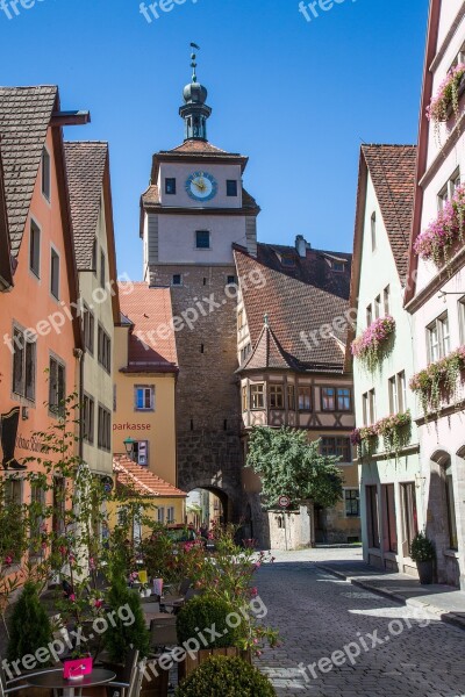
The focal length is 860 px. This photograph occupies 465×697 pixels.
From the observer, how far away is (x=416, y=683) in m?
8.88

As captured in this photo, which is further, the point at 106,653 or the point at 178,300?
the point at 178,300

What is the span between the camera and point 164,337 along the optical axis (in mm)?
42344

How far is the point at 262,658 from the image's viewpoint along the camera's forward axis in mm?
10477

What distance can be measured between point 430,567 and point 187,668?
12.4 meters

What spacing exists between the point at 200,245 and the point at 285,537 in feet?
62.4

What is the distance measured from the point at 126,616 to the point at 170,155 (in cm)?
4355

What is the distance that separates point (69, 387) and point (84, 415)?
9.15ft

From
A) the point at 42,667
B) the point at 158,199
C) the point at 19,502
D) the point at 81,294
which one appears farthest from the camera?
the point at 158,199

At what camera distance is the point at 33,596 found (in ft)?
23.1

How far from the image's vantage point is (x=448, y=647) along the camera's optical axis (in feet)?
36.5

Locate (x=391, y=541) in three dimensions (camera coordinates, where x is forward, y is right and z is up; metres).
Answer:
(23.55, 4.36, -5.32)

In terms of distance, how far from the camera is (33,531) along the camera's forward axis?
9.45 metres

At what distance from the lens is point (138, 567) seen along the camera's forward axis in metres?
13.8

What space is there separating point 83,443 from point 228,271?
27.6 meters

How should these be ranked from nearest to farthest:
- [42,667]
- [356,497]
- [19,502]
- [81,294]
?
[42,667] < [19,502] < [81,294] < [356,497]

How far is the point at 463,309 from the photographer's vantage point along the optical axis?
16.9m

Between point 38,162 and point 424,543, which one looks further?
point 424,543

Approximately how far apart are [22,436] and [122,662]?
9.27m

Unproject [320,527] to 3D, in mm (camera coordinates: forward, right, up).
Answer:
(41438, 4248, -8693)

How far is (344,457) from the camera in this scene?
42.8 meters

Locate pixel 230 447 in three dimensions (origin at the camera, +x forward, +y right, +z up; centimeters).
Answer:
(4603, -9, -534)
